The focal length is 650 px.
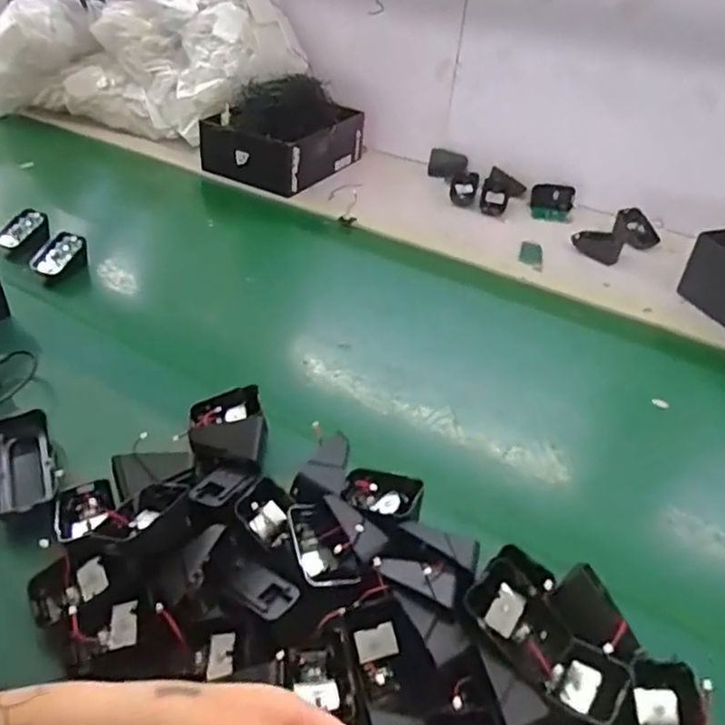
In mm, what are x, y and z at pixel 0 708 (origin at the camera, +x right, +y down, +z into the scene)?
(-174, 164, 321)

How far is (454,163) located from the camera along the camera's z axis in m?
1.144

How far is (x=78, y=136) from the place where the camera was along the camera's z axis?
120.3cm

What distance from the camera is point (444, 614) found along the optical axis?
0.463m

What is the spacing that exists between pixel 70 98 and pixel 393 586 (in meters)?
1.177

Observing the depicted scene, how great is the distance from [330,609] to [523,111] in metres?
0.895

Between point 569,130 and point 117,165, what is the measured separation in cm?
81.5

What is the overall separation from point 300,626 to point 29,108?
1.226 meters

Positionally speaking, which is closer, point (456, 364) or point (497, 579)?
point (497, 579)

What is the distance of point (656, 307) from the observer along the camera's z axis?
0.863 metres

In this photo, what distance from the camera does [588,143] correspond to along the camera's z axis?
105.9 cm

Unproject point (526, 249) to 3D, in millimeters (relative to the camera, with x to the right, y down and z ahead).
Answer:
(240, -168, 945)

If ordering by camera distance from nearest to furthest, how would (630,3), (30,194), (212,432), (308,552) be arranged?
(308,552)
(212,432)
(630,3)
(30,194)

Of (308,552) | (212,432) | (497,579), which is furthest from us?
(212,432)

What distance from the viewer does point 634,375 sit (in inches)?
35.38

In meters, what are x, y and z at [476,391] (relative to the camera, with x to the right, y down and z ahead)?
(0.169, 0.040, 0.979)

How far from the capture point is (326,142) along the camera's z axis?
1.064m

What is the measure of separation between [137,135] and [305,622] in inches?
40.53

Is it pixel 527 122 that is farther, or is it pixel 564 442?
pixel 527 122

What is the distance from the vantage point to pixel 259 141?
3.255 ft

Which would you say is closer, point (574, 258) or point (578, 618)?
point (578, 618)

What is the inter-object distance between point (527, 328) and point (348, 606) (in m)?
0.559

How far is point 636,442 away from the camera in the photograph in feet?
3.037
